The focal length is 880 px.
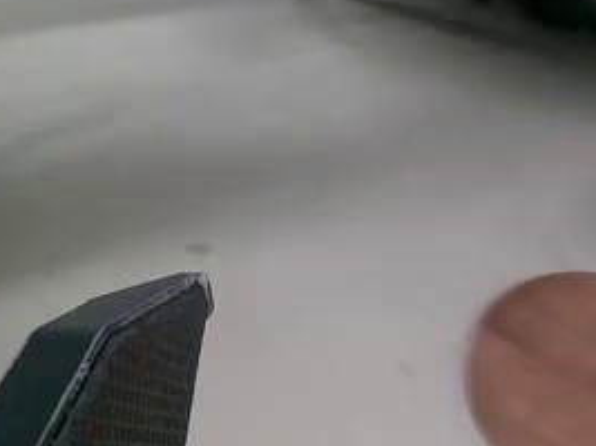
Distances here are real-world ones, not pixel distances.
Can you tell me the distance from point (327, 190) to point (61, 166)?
137mm

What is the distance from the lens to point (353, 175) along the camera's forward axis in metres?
0.48

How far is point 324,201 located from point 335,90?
0.10m

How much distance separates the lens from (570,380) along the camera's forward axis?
36.7 cm

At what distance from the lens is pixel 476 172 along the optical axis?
48.7 cm

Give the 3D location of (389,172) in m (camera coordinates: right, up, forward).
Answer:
(0.051, 0.028, 0.484)

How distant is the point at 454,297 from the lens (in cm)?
41.4

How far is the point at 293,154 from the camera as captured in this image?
0.49 meters

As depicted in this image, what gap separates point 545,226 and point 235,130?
7.07 inches

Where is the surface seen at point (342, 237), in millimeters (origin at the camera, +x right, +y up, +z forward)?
(23, -7, 442)

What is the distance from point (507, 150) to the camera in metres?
0.50

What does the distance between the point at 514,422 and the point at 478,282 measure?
0.09 m

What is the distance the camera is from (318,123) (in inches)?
20.16

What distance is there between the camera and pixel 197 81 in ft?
1.76

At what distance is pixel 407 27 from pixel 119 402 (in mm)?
550

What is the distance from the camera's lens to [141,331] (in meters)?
0.08

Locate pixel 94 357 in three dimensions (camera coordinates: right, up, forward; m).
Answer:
(-0.017, -0.011, 0.076)
